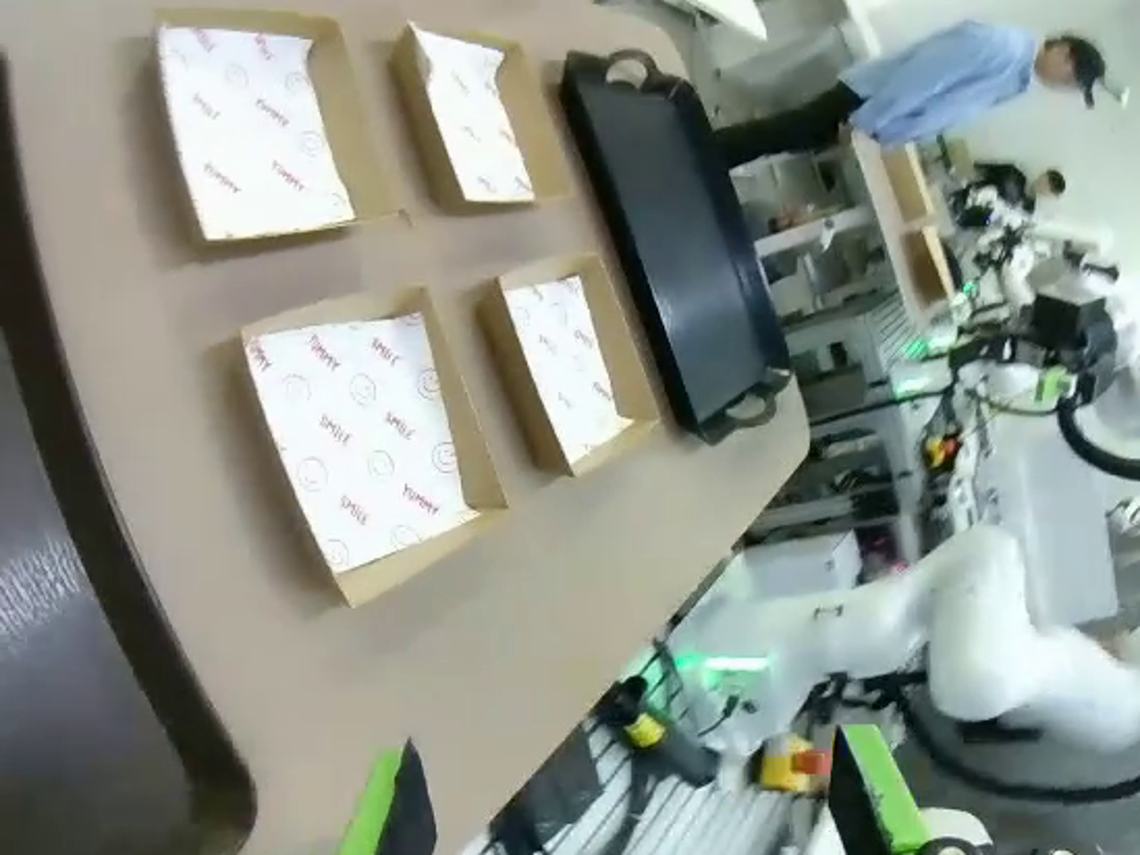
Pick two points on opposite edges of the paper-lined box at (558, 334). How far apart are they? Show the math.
True size ≈ 15.6 cm
Edges: (532, 266), (606, 457)
Size in the image = √((606 − 532)² + (457 − 266)²) = 205 px
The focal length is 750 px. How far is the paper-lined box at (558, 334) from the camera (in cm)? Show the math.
Depth = focal length × true size ÷ size in the image = 750 × 15.6 ÷ 205 = 57.1 cm
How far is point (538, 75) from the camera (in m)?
0.60
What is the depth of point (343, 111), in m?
0.39
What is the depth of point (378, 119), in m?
0.44
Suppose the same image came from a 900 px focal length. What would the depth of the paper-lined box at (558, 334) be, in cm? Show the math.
Depth = focal length × true size ÷ size in the image = 900 × 15.6 ÷ 205 = 68.5 cm
